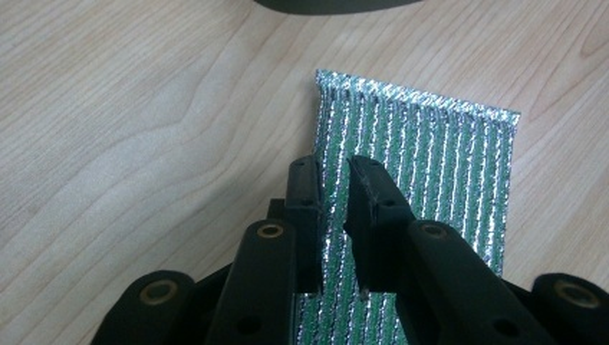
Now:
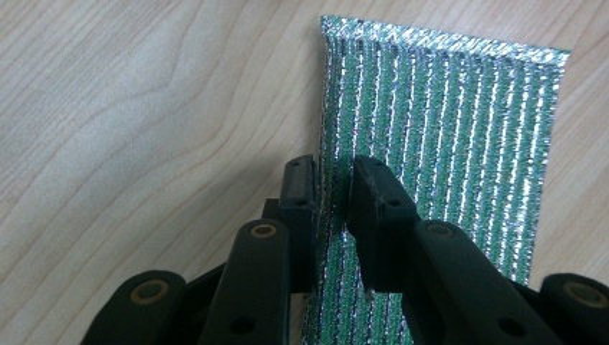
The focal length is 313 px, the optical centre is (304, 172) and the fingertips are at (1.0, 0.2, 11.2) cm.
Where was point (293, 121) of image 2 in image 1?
[285, 156]
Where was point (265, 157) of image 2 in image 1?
[258, 186]
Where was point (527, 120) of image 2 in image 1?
[488, 165]
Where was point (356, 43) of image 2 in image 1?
[344, 92]
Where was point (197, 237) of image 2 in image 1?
[190, 256]
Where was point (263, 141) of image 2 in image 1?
[258, 172]
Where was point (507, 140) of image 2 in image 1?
[472, 181]
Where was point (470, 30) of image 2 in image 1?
[439, 90]
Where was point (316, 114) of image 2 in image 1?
[306, 150]
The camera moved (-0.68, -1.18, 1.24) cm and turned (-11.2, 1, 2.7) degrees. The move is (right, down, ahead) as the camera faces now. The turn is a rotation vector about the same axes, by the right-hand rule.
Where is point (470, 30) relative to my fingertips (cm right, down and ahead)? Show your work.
In image 1: (439, 90)
Lens distortion: small
Without the rotation = (439, 90) rotated by (11.2, -1, -2.7) degrees = (437, 14)
Disparity in x = 437 − 470 = -33 px
Pixels from centre = 437 − 304 = 133 px
Depth = (focal length × move right − pixels from centre × move ahead) / disparity = (313 × (-0.68) − 133 × 1.24) / (-33) = (-212.84 − 164.92) / (-33) = -377.76 / (-33) = 11.4 cm
Right of the camera = (x − centre x) × depth / focal length = (470 − 304) × 11.4 / 313 = 6.0 cm
Down from the camera = (y − centre y) × depth / focal length = (30 − 172) × 11.4 / 313 = -5.2 cm
From the fingertips = (right, down, depth) − fingertips = (6.0, -5.2, 11.4) − (1.0, 0.2, 11.2) = (5.0, -5.4, 0.2) cm
Would the fingertips close on that exact spot? no
